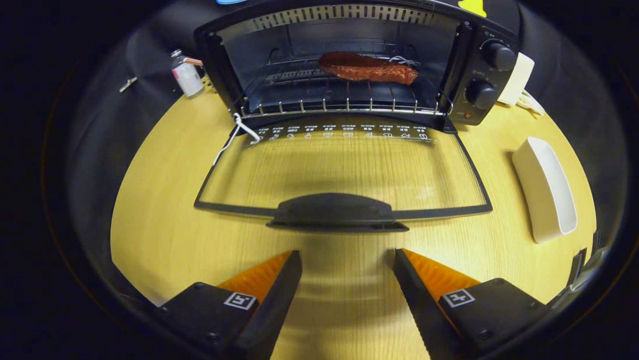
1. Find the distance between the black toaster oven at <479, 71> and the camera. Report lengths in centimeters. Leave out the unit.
11
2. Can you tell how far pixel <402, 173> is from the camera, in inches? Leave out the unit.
7
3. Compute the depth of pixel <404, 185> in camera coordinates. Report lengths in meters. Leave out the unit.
0.18
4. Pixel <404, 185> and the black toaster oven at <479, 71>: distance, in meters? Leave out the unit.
0.17
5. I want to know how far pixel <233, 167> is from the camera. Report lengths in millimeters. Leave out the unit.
227
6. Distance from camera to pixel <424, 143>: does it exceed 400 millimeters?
No.
